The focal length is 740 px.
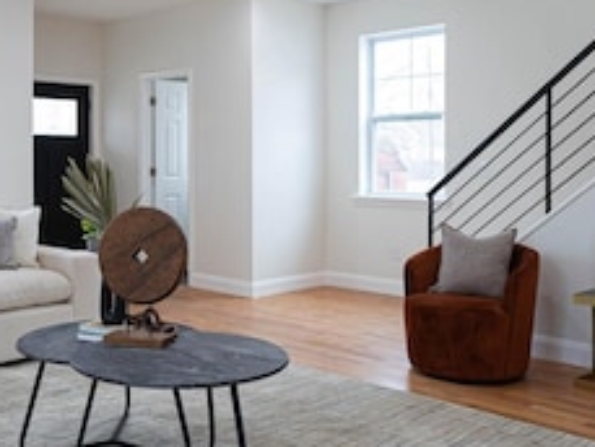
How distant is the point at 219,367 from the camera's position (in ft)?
8.39

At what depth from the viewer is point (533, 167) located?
5677 millimetres

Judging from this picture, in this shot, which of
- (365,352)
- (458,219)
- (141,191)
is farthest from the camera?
(141,191)

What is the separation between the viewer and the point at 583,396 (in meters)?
4.02

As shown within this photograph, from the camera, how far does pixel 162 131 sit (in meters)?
7.30

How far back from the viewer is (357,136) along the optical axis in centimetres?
687

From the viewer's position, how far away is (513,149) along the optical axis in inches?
232

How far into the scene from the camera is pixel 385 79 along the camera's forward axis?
22.3ft

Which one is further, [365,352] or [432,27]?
[432,27]

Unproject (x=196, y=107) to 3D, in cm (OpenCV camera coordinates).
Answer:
(-97, -109, 681)

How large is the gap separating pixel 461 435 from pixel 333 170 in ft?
13.0

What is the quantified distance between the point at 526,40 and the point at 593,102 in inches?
28.9

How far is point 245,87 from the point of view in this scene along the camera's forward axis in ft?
20.9

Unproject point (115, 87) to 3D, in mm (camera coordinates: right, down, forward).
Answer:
(-1957, -1460, 7616)

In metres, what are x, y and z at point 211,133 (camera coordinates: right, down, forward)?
(-0.82, -0.84, 6.73)

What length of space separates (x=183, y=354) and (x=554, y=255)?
277cm

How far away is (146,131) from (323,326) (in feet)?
9.98

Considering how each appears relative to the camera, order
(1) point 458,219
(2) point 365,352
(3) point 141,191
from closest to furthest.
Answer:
(2) point 365,352 → (1) point 458,219 → (3) point 141,191

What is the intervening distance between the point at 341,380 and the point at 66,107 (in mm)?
4801

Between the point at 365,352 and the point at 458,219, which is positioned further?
the point at 458,219

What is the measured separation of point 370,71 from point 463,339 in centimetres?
341

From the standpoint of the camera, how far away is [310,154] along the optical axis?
698 cm
